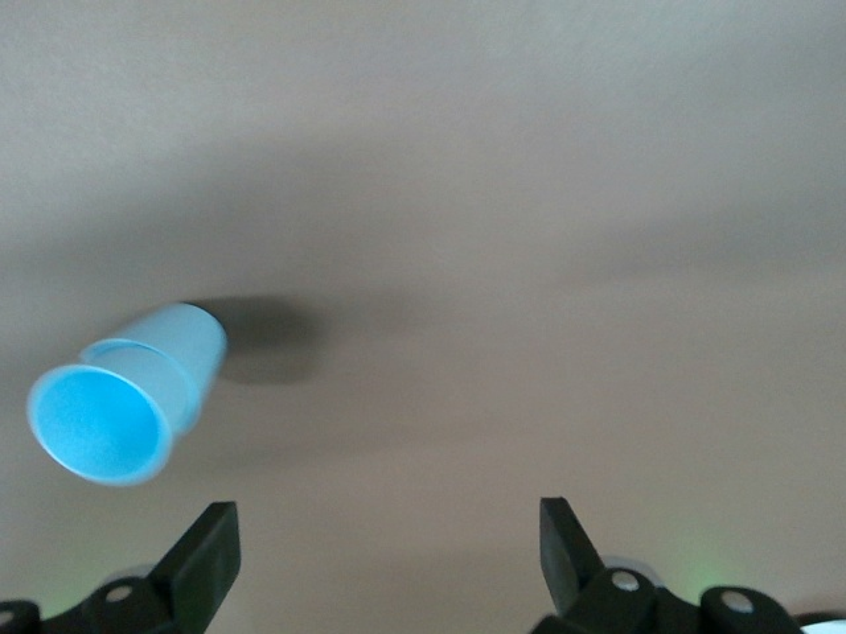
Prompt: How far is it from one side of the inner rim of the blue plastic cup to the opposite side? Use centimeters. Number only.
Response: 6.3

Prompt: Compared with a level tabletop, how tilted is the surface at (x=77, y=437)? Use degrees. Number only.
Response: 78

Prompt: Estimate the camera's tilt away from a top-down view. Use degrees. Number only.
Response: 26

